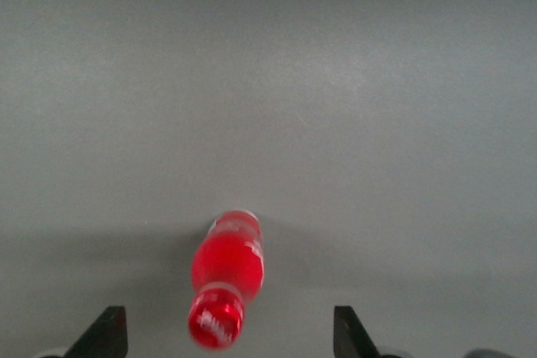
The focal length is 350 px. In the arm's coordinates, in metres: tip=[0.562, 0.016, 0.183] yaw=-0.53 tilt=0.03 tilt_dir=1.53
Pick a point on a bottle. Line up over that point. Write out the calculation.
Bottle: pixel (227, 267)
Where the gripper would land: (227, 305)
Offset right in the image ≈ -0.003 m
Offset up in the image ≈ 0.004 m
Image right, in the arm's axes = (cos(yaw), sin(yaw)) = (cos(-0.53), sin(-0.53)) = (0.863, -0.506)
Image up, in the arm's axes = (-sin(yaw), cos(yaw)) = (0.506, 0.863)
Move = offset right * image right + offset up * image up = -0.003 * (0.863, -0.506) + 0.004 * (0.506, 0.863) = (-0.001, 0.005) m
Goal = tip + move = (0.562, 0.016) + (-0.001, 0.005) = (0.561, 0.021) m
Length of the move = sqrt((-0.001)^2 + 0.005^2) = 0.005 m
Lined up before the move (within 0.02 m)? 0.005 < 0.02, so yes
